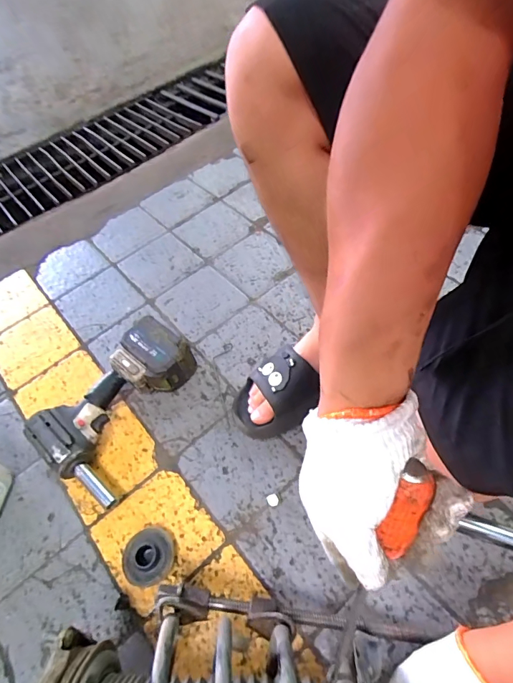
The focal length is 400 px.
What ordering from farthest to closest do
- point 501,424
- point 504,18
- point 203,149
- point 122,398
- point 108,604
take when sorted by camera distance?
point 203,149
point 122,398
point 108,604
point 501,424
point 504,18

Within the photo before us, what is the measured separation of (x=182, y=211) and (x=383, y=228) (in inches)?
33.74

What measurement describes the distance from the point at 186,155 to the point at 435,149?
1.127 metres

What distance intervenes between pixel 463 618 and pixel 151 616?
0.394 m

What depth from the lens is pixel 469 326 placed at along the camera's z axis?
400mm

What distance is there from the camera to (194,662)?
49.4cm

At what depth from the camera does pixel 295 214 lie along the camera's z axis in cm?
45.6

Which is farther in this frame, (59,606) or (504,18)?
(59,606)

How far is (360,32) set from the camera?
327mm

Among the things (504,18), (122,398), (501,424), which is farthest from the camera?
(122,398)

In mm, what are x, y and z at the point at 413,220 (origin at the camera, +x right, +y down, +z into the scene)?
(87, -67, 223)

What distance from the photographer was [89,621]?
53.6 centimetres

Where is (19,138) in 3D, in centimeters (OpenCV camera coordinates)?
(-94.1, -80.5, 160.4)

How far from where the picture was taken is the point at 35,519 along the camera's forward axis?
0.624 metres

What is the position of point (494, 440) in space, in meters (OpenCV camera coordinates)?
(0.227, 0.094, 0.384)

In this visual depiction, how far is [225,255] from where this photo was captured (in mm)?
893

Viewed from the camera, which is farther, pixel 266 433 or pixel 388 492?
pixel 266 433

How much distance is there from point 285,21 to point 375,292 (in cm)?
23.8

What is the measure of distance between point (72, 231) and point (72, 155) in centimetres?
61.1

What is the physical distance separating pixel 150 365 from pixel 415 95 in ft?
1.809

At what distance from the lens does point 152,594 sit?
0.545 metres

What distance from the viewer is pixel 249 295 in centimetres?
82.4

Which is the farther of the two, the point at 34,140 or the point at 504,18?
the point at 34,140
